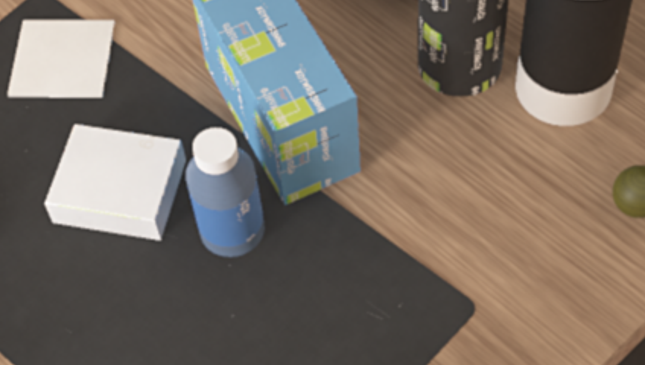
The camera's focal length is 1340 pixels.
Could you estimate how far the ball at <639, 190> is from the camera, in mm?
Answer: 979mm.
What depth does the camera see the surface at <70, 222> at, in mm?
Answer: 1027mm.
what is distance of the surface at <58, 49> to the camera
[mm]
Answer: 1123mm.
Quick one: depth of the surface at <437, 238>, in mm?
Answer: 1009mm.
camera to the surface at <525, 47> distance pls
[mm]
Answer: 1020mm.
